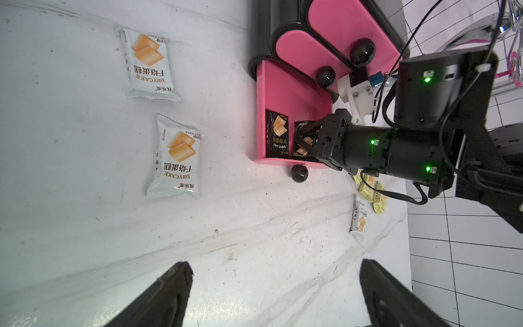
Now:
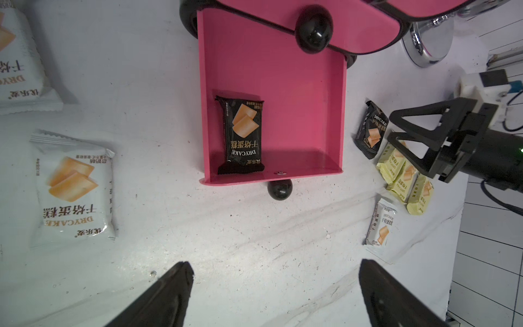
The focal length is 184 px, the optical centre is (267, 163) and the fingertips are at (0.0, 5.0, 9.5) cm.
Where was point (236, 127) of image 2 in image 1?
[275, 129]
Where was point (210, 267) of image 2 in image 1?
[253, 232]
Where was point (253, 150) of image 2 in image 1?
[284, 145]
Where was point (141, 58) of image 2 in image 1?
[219, 81]
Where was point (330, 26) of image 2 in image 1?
[332, 75]
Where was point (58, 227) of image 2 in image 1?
[170, 178]
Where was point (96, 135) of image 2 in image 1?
[190, 123]
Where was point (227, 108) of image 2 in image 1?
[271, 116]
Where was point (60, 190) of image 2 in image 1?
[174, 152]
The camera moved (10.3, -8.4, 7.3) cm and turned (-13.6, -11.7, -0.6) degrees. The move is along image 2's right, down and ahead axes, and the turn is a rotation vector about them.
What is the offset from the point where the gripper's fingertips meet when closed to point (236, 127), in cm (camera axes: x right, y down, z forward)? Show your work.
In image 1: (275, 129)
Lens distortion: small
Without the rotation = (275, 129) rotated by (13.6, 11.7, 0.6) degrees = (317, 79)
Disparity in x = 317 - 236 = 81 px
Pixels from centre = 317 - 267 = 50 px
Depth = (focal length * move right - pixels from centre * move ahead) / disparity = (184 * 10.3 - 50 * 7.3) / 81 = (1895.2 - 365) / 81 = 1530.2 / 81 = 18.9 cm
Right of the camera ≈ -3.2 cm
Down from the camera ≈ -3.5 cm
Offset = (right, down, depth) - fingertips = (-3.2, -3.5, 18.9) - (0.0, 5.0, 9.5) = (-3.2, -8.5, 9.4) cm
Is that point where the fingertips would close? no
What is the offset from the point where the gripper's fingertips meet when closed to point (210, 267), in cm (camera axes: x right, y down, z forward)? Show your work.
In image 1: (253, 232)
Lens distortion: small
Without the rotation = (253, 232) rotated by (13.6, 11.7, 0.6) degrees = (290, 186)
Disparity in y = 186 - 267 = -81 px
Pixels from centre = 186 - 163 = 23 px
Depth = (focal length * move down - pixels from centre * move ahead) / disparity = (184 * (-8.4) - 23 * 7.3) / (-81) = (-1545.6 - 167.9) / (-81) = -1713.5 / (-81) = 21.2 cm
Right of the camera ≈ -6.6 cm
Down from the camera ≈ 11.2 cm
Offset = (right, down, depth) - fingertips = (-6.6, 11.2, 21.2) - (0.0, 5.0, 9.5) = (-6.6, 6.2, 11.7) cm
Is that point where the fingertips would close? no
